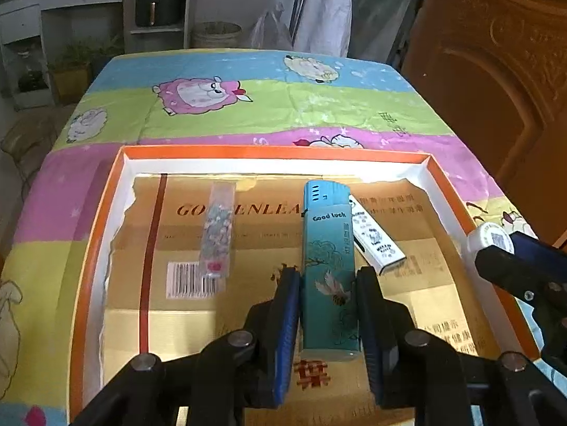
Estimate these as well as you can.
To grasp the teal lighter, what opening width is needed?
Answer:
2 centimeters
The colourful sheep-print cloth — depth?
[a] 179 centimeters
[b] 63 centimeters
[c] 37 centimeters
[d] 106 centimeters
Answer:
c
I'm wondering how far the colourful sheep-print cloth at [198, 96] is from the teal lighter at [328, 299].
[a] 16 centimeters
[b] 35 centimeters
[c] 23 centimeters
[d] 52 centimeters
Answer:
b
